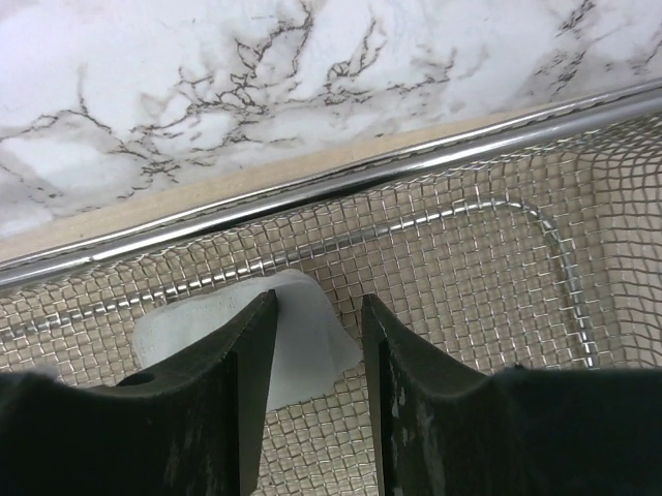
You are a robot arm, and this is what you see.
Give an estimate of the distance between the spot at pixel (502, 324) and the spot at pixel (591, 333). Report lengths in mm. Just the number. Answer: 34
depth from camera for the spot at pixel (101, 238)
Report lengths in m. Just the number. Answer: 0.156
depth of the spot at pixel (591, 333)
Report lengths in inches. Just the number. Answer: 6.1
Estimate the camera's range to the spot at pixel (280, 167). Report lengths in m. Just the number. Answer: 0.154
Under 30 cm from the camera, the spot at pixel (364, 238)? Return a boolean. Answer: True
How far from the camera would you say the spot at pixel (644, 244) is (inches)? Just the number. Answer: 5.3
